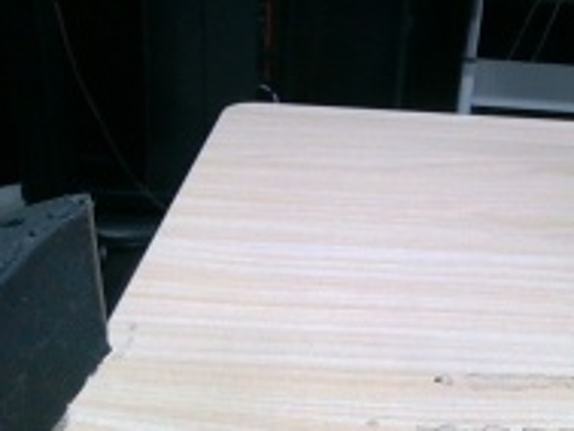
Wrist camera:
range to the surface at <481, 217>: 34.5 centimetres.
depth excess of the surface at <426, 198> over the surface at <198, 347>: 12.0 centimetres.
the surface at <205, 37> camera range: 151.2 centimetres.
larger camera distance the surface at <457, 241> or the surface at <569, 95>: The surface at <569, 95>.
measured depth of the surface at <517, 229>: 33.1 centimetres.
